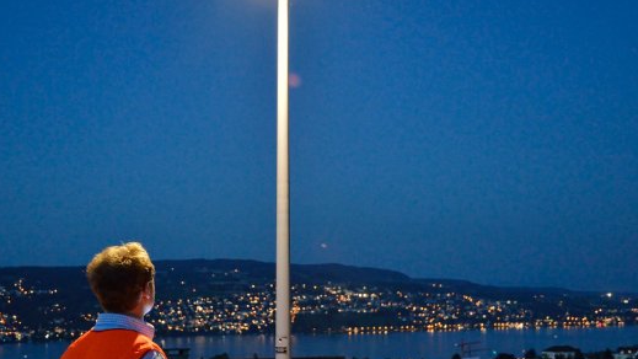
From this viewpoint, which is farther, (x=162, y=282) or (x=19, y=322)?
(x=19, y=322)

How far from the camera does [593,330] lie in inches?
1168

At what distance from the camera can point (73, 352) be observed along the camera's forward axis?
2657mm

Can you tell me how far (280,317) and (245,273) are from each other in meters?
15.5

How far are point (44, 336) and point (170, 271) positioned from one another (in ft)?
9.08

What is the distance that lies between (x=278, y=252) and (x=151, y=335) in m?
3.56

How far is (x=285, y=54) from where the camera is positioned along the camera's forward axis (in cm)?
655

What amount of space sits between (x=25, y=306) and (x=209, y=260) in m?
5.18

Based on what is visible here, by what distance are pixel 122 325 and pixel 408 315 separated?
2323 cm

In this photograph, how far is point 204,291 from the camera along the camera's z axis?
16836 mm

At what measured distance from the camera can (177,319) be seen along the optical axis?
14.5 metres

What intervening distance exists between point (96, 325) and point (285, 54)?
4086 mm

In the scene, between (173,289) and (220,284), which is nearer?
(173,289)

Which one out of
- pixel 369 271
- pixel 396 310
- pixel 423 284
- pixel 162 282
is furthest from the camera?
pixel 369 271

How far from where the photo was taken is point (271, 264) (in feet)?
77.4

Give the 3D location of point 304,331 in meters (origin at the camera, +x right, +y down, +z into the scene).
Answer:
(-0.27, 2.78, 17.06)

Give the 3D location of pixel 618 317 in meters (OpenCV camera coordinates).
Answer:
(8.86, 4.08, 27.54)

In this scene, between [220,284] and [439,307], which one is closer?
[220,284]

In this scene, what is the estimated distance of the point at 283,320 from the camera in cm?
624

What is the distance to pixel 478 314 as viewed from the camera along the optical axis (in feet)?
88.6

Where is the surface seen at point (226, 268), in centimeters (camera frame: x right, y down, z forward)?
(-233, 225, 2353)

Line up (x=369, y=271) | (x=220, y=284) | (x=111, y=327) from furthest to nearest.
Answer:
(x=369, y=271) > (x=220, y=284) > (x=111, y=327)

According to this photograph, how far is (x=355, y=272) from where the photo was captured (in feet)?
135
